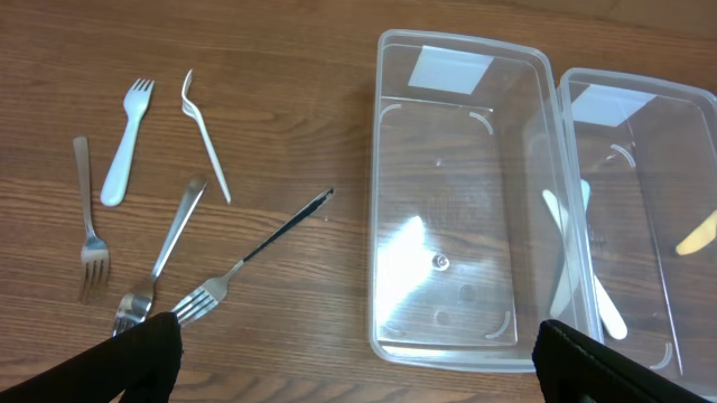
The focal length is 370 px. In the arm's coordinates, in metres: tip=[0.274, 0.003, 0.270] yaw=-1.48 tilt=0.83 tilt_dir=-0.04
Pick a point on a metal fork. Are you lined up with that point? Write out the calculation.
Metal fork: at (136, 303)
Where the gripper would land if it went straight down: (318, 336)
Error right in the image ~ -0.171 m
Error up in the image ~ 0.027 m
Image right, in the arm's axes = (cos(yaw), sin(yaw)) = (cos(-1.48), sin(-1.48)) = (0.091, -0.996)
Image up, in the arm's axes = (-sin(yaw), cos(yaw)) = (0.996, 0.091)
Move = error right * image right + error up * image up = -0.171 * (0.091, -0.996) + 0.027 * (0.996, 0.091) = (0.011, 0.173) m
Goal = tip + move = (0.274, 0.003) + (0.011, 0.173) = (0.285, 0.176) m
Length of the move = sqrt(0.011**2 + 0.173**2) = 0.173 m
Lined up (within 0.02 m)? 0.173 >= 0.02, so no
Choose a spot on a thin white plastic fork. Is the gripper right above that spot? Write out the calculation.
Thin white plastic fork: at (191, 110)
Where the gripper would land if it went straight down: (318, 336)
Error right in the image ~ -0.157 m
Error up in the image ~ 0.242 m
Image right, in the arm's axes = (cos(yaw), sin(yaw)) = (cos(-1.48), sin(-1.48)) = (0.091, -0.996)
Image up, in the arm's axes = (-sin(yaw), cos(yaw)) = (0.996, 0.091)
Move = error right * image right + error up * image up = -0.157 * (0.091, -0.996) + 0.242 * (0.996, 0.091) = (0.227, 0.178) m
Goal = tip + move = (0.274, 0.003) + (0.227, 0.178) = (0.501, 0.181) m
Length of the move = sqrt(0.227**2 + 0.178**2) = 0.288 m
Lined up (within 0.02 m)? 0.288 >= 0.02, so no
